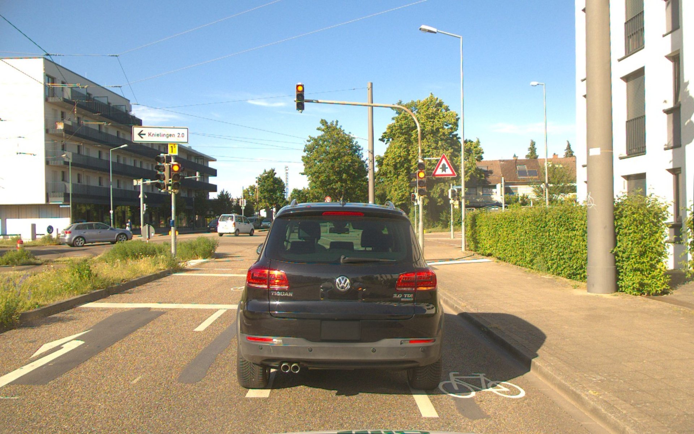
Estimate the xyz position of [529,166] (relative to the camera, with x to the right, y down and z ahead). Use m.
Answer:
(22.72, -5.80, 74.93)

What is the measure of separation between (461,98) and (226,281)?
44.5ft

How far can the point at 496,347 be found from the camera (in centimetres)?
707

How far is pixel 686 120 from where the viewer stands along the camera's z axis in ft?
47.8

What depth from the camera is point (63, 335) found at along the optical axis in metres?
7.43

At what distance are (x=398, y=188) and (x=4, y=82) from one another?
1527 inches

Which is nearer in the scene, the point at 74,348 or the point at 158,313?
the point at 74,348

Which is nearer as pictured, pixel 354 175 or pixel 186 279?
pixel 186 279

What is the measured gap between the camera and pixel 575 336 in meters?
7.09

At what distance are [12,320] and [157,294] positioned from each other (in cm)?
381

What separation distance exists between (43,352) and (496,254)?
605 inches

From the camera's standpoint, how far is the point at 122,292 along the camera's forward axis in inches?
464

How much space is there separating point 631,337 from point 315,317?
4.25 metres

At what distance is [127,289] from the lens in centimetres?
1214

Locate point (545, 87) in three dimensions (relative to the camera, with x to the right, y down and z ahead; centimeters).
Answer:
(1051, -652, 3176)

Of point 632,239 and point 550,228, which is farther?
point 550,228

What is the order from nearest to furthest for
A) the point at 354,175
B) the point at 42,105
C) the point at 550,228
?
the point at 550,228 < the point at 42,105 < the point at 354,175

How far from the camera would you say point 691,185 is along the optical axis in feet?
47.2

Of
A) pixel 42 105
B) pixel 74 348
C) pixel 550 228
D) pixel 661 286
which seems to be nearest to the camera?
pixel 74 348

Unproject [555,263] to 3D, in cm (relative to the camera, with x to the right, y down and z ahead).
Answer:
(482, 113, 1387)

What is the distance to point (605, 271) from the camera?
35.2ft

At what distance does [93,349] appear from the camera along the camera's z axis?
674 cm

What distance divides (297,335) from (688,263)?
6711 millimetres
